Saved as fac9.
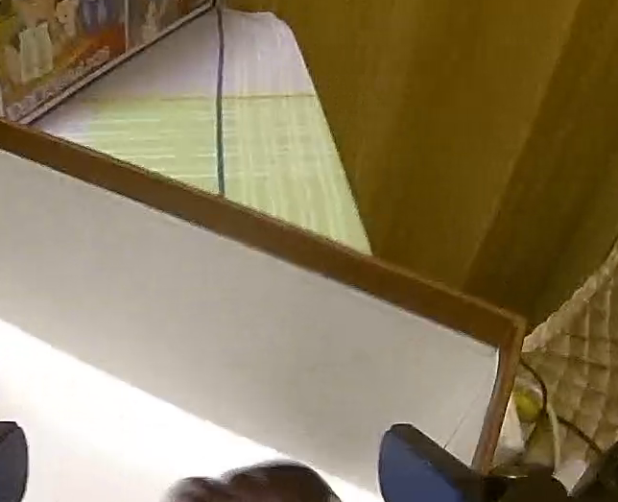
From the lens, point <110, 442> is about 26.2 centimetres away.
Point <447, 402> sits 20.3 centimetres from the camera.
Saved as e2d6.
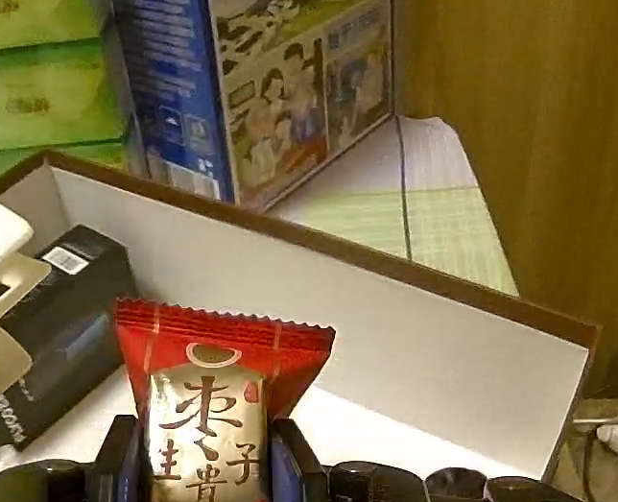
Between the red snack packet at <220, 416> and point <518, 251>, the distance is 67.9 centimetres.
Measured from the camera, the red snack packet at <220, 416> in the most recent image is 13.0 centimetres away.
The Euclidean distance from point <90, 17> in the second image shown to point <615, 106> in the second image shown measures 49.9 centimetres.
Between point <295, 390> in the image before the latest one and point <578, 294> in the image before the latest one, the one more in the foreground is point <295, 390> in the image before the latest one.
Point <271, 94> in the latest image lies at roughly 50.0 centimetres from the camera.
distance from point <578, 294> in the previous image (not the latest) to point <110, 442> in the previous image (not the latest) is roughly 61.6 centimetres
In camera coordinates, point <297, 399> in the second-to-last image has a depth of 23.7 centimetres.
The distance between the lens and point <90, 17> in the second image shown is 42.7 centimetres.
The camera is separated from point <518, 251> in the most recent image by 76.2 centimetres.
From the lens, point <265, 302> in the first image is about 21.1 centimetres away.
